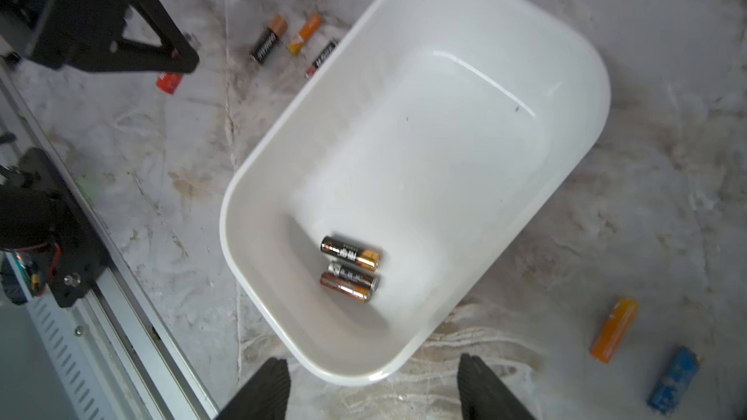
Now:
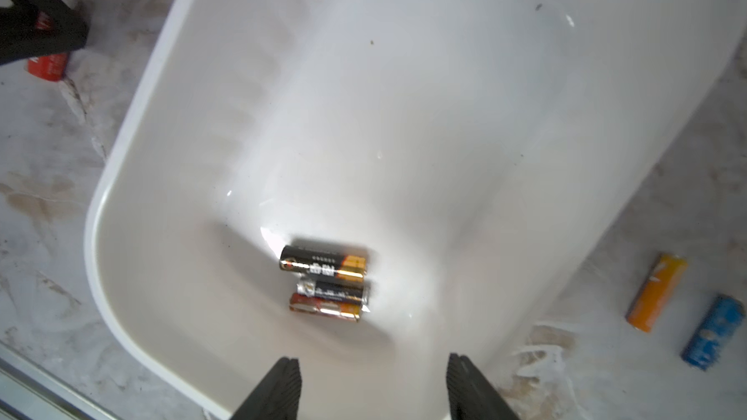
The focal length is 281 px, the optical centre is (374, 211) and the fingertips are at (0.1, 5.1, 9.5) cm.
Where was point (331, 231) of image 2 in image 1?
[361, 232]
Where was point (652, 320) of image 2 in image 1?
[609, 352]
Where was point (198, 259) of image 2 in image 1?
[272, 232]
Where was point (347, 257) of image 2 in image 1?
[366, 250]
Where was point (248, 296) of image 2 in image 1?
[294, 265]
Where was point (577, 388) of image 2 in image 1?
[545, 413]
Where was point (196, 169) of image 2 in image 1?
[289, 176]
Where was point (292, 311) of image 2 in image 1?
[321, 284]
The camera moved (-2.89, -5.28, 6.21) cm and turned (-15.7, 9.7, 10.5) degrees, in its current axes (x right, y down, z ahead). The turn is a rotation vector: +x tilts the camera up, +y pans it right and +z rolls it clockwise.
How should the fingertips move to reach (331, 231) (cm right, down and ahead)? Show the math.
Match in image 1: (361, 232)
Lens distortion: small
Corrected for the turn = (361, 232) rotated by (15.7, -9.7, -10.5) degrees = (309, 161)
Shift in y = 161 - 231 = -70 px
Pixels from centre = 161 - 211 = -50 px
Depth = (focal length · move down - pixels from centre · move ahead) / shift = (281 · (-5.28) - (-50) · 6.21) / (-70) = (-1483.68 - (-310.5)) / (-70) = -1173.18 / (-70) = 16.8 cm
Right of the camera = (x - centre x) · depth / focal length = (331 - 374) · 16.8 / 281 = -2.6 cm
Down from the camera = (y - centre y) · depth / focal length = (231 - 211) · 16.8 / 281 = 1.2 cm
From the fingertips = (right, down, depth) - fingertips = (-2.6, 1.2, 16.8) - (0.1, 5.1, 9.5) = (-2.7, -3.9, 7.3) cm
Between the fingers? no
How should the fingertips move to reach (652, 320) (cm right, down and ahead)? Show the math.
Match in image 1: (609, 352)
Lens distortion: small
Corrected for the turn = (609, 352) rotated by (15.7, -9.7, -10.5) degrees = (536, 223)
Shift in x = 536 - 652 = -116 px
Pixels from centre = 536 - 374 = 162 px
Depth = (focal length · move right - pixels from centre · move ahead) / shift = (281 · (-2.89) - 162 · 6.21) / (-116) = (-812.09 - 1006.02) / (-116) = -1818.11 / (-116) = 15.7 cm
Right of the camera ≈ 15.6 cm
Down from the camera ≈ 5.7 cm
From the fingertips = (right, down, depth) - fingertips = (15.6, 5.7, 15.7) - (0.1, 5.1, 9.5) = (15.5, 0.6, 6.2) cm
Between the fingers? no
